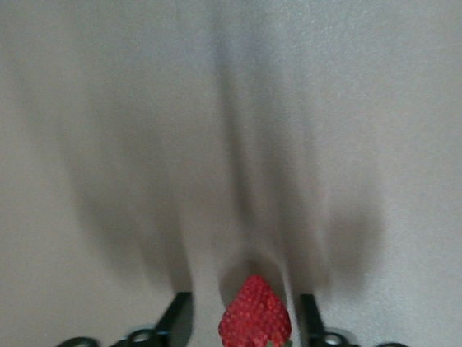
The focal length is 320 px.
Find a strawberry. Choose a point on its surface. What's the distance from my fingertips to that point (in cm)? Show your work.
Where the fingertips would meet: pixel (244, 322), depth: about 16.4 cm
Strawberry: pixel (255, 322), depth: about 12.8 cm
Forward = object depth - fingertip depth = 12.8 - 16.4 = -3.6 cm
Right of the fingertips: about 0.7 cm
Down from the fingertips: about -1.3 cm
Straight-line distance = sqrt(forward^2 + right^2 + down^2) = sqrt((-3.6)^2 + 0.7^2 + (-1.3)^2) = 3.9 cm
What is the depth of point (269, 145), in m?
0.139
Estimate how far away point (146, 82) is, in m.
0.140
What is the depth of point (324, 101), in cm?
13.4
